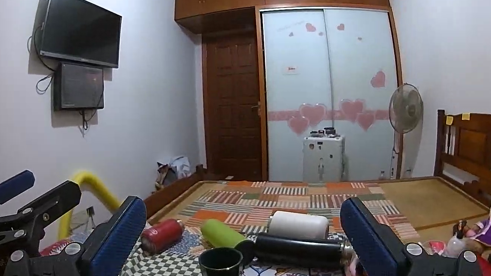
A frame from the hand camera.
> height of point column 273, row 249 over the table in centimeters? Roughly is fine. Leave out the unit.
4
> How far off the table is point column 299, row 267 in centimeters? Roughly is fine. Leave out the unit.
0
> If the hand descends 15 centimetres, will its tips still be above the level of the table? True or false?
True
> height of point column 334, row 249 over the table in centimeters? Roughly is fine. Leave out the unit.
5
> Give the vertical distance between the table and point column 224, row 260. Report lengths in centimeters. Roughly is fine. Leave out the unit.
7
